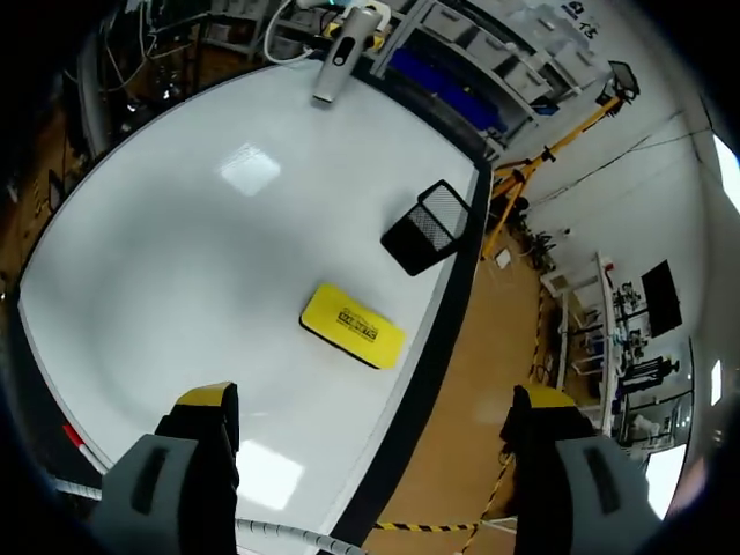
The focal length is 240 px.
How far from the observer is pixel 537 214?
2.13m

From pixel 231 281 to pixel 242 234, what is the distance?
0.06 m

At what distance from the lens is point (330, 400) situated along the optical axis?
234 mm

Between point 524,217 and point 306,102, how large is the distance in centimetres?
258.4

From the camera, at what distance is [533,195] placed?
200.4 cm

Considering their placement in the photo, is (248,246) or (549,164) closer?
(248,246)

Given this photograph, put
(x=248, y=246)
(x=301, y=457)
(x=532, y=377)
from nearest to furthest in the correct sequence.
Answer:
(x=301, y=457) → (x=248, y=246) → (x=532, y=377)

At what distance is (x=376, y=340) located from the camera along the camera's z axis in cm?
25.3

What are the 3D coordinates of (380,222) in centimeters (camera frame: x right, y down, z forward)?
(0.7, -8.7, 34.3)

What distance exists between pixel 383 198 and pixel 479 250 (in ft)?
0.71

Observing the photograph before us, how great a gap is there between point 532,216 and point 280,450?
9.267 ft

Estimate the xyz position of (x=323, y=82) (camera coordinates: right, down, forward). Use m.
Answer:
(-0.089, -0.337, 0.300)

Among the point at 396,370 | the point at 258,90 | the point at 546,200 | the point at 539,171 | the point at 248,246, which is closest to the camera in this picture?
the point at 248,246

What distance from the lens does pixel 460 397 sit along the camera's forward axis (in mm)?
1240

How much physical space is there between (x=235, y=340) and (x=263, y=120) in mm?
351

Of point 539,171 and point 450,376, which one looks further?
point 539,171

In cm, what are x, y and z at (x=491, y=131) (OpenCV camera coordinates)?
(88.2, -115.5, 143.9)

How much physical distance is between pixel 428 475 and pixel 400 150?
1.43 m

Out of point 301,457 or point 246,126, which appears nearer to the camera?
point 301,457

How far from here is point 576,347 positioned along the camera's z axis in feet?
7.09

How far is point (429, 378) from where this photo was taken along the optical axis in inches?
11.78

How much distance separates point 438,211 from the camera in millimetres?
309

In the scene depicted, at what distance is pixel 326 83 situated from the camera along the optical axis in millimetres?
301
